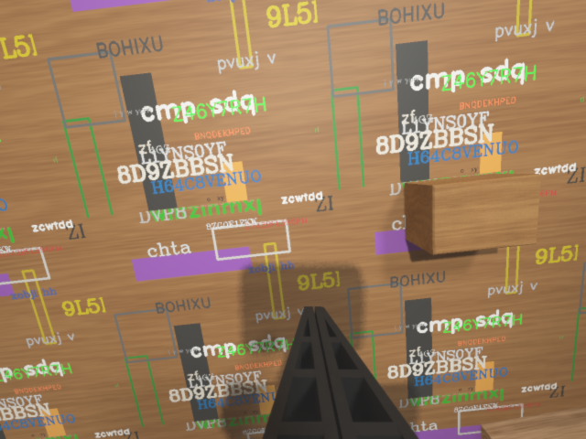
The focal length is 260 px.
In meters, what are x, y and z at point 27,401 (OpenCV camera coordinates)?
(-0.182, 0.125, 0.177)

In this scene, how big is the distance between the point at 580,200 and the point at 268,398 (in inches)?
9.32

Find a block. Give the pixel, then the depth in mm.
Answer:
(472,212), 124 mm

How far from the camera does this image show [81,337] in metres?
0.169

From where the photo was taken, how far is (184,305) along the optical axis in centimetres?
16.6

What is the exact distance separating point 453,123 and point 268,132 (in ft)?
0.348

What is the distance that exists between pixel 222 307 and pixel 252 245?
4.6 cm

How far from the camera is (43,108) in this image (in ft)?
0.470

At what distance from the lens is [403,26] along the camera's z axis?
0.454 ft

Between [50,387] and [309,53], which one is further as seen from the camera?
[50,387]

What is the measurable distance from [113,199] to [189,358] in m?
0.113

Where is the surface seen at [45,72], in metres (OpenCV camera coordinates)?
(-0.135, -0.080, 0.140)

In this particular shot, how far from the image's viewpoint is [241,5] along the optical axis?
0.445ft

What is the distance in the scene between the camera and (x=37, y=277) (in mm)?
161

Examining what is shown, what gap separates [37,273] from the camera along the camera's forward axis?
0.527ft

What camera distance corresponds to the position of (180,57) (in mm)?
140

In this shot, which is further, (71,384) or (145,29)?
(71,384)
